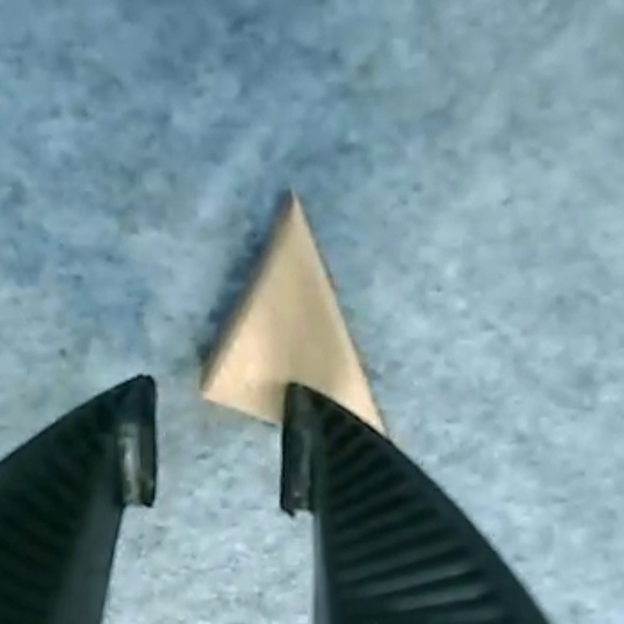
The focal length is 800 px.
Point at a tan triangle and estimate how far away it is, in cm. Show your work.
Position in the image: (287, 322)
Endpoints: (205, 361), (339, 310)
Apparent size = √((339 - 205)² + (361 - 310)²) = 143 px
Real size ≈ 2.3 cm
Depth = focal length · real size / apparent size = 800 · 2.3 / 143 = 12.9 cm
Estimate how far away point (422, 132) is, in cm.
10.8
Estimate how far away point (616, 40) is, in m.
0.101
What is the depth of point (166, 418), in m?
0.132
